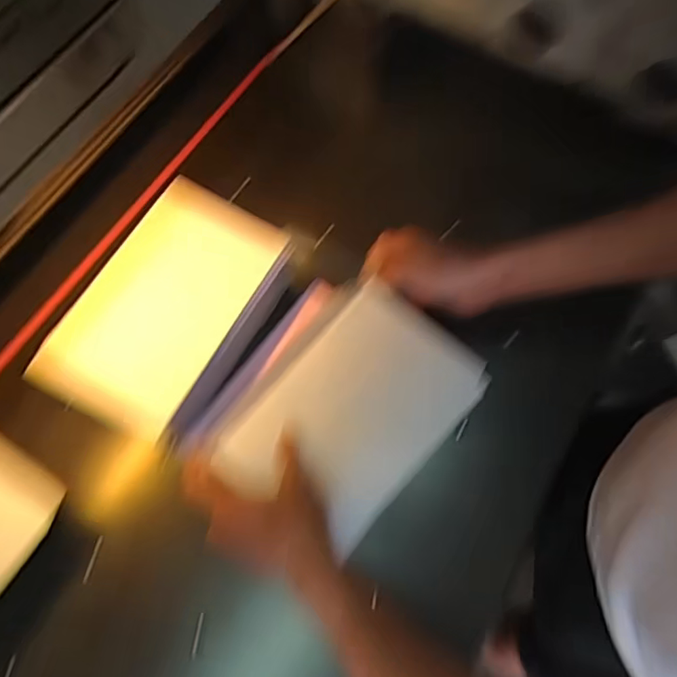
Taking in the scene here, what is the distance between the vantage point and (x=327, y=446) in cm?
46.3

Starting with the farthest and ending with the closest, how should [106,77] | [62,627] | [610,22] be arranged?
[62,627] > [610,22] > [106,77]

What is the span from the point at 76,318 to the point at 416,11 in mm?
479

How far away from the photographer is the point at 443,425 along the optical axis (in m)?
0.483

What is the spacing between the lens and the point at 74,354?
50.4 centimetres

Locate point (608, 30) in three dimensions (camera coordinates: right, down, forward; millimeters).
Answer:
(249, -283, 487)

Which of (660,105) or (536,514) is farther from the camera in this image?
(536,514)

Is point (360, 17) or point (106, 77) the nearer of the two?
point (106, 77)

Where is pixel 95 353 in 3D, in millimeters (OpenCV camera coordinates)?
(-236, 14, 515)

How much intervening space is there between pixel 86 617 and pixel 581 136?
786mm

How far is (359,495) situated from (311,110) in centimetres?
49.2

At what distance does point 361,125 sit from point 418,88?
90 millimetres

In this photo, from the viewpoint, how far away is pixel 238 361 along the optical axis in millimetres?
557

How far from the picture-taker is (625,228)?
41.9 cm

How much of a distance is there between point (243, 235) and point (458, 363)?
25.9 cm

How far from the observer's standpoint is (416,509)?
0.628m

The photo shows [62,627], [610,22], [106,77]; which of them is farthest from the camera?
[62,627]

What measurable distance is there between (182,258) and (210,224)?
0.046 m

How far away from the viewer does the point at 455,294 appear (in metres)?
0.472

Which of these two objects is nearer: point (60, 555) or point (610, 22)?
point (610, 22)

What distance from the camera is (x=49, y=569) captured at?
575 mm

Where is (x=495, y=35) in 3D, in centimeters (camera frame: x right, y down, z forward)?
(16.7, -32.3, 56.4)

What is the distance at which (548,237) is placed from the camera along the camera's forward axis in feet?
1.436
